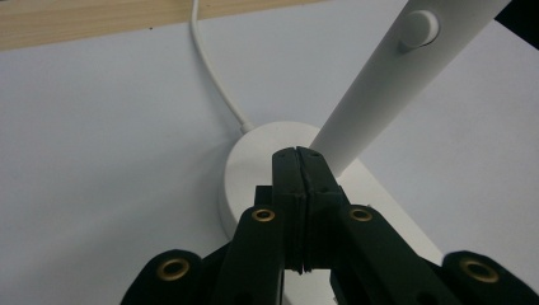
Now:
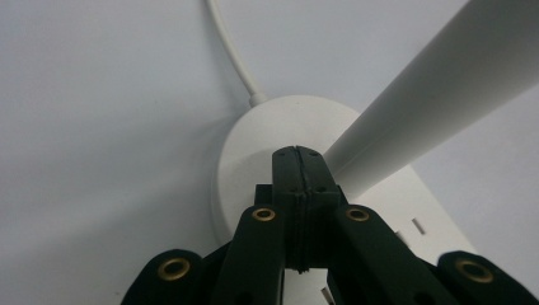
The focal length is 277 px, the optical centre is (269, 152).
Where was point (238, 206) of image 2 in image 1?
[241, 206]
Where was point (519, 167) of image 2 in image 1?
[458, 161]
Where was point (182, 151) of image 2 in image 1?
[192, 172]
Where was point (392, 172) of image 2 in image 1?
[342, 171]
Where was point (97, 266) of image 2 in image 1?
[140, 261]
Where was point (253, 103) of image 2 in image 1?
[244, 131]
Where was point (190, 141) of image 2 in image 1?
[197, 164]
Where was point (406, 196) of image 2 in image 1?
[362, 189]
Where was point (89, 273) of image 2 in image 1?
[135, 267]
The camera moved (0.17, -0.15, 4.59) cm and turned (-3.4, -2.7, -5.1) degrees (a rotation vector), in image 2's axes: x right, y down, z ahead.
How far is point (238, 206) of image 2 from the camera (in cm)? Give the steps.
In image 1: (241, 206)
Lens distortion: small
Without the rotation = (241, 206) rotated by (3.4, 2.7, 5.1) degrees = (250, 187)
Disparity in y = 187 − 206 = -19 px
Pixels from centre = 187 − 152 = 35 px
Depth = (focal length × move down − pixels from centre × move ahead) / disparity = (277 × (-0.15) − 35 × 4.59) / (-19) = (-41.55 − 160.65) / (-19) = -202.2 / (-19) = 10.6 cm
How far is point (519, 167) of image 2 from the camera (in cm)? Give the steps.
In image 1: (458, 161)
Lens distortion: small
Without the rotation = (458, 161) rotated by (3.4, 2.7, 5.1) degrees = (476, 163)
Disparity in x = 476 − 519 = -43 px
Pixels from centre = 476 − 269 = 207 px
Depth = (focal length × move right − pixels from centre × move ahead) / disparity = (277 × 0.17 − 207 × 4.59) / (-43) = (47.09 − 950.13) / (-43) = -903.04 / (-43) = 21.0 cm
